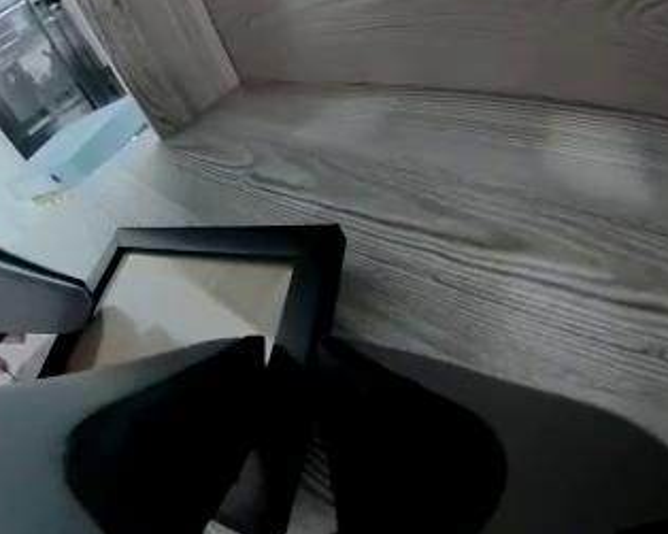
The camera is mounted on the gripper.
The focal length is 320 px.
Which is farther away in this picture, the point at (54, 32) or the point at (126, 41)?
point at (54, 32)
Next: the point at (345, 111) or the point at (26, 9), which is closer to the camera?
point at (345, 111)
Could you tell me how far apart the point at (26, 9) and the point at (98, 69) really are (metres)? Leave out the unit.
0.854
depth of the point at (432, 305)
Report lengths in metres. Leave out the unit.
0.140
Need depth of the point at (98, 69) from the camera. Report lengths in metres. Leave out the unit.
2.044
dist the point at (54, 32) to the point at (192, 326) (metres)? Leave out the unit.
3.339
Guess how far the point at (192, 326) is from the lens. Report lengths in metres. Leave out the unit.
0.132
